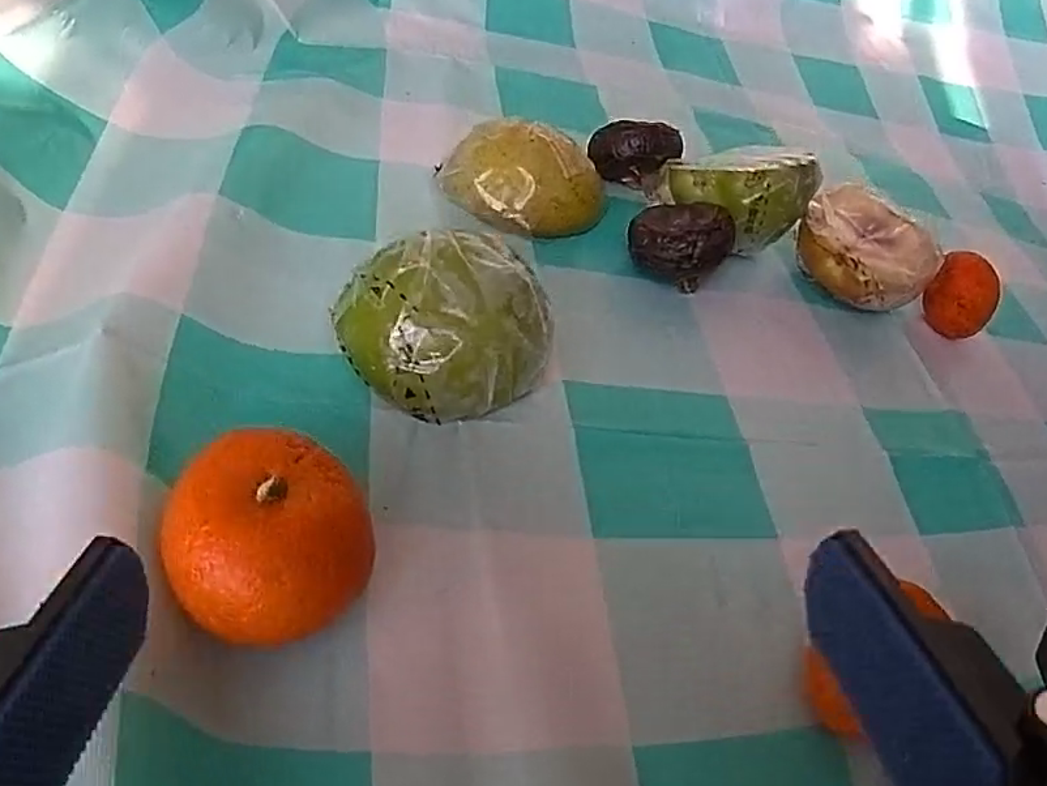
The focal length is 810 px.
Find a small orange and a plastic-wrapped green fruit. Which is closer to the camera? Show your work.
Small orange: at (269, 530), depth ≈ 13.8 cm
Plastic-wrapped green fruit: at (443, 317), depth ≈ 20.7 cm
Depths: 13.8 < 20.7
Closer to the camera: small orange
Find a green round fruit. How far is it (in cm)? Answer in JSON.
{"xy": [761, 182], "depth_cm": 28.0}
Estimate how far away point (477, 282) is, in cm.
21.2
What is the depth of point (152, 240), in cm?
22.7
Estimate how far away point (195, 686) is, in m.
0.138
